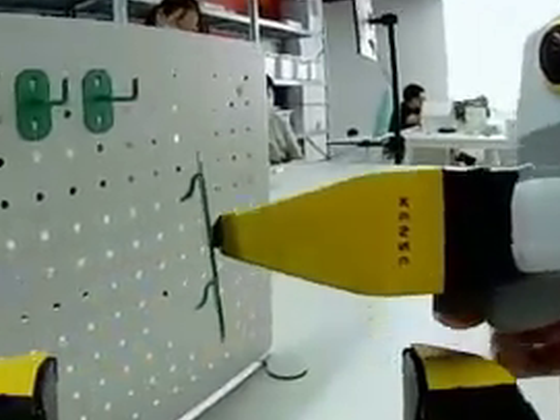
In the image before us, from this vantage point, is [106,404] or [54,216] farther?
[106,404]

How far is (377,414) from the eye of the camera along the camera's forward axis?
1.354ft

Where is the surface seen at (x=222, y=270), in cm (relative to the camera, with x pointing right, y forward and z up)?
(-5.6, 42.6, -5.9)

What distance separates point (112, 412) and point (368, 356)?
0.319 meters

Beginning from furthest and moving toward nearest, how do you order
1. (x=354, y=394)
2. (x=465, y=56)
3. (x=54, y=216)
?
(x=465, y=56), (x=354, y=394), (x=54, y=216)

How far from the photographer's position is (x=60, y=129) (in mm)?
255

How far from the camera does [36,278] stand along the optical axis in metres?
0.251

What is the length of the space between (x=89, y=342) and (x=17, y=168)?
141 mm

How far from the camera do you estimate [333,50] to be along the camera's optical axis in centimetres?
506.1

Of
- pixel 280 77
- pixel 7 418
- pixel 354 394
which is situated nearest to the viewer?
pixel 7 418

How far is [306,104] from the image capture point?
14.686 feet

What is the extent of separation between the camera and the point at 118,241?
1.014 feet

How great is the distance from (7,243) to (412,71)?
5491mm

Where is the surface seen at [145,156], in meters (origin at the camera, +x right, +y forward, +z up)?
(-0.103, 0.322, 0.040)

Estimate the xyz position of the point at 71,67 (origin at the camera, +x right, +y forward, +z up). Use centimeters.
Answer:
(-13.6, 25.3, 9.2)

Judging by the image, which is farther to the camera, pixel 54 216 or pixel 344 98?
pixel 344 98

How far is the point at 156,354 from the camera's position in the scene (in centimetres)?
35.8

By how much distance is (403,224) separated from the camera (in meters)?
0.085

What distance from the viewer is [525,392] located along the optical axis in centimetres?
40.6

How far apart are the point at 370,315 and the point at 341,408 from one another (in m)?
0.218

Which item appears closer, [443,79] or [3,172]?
[3,172]

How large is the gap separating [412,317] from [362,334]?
89 mm

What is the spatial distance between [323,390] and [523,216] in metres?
0.430
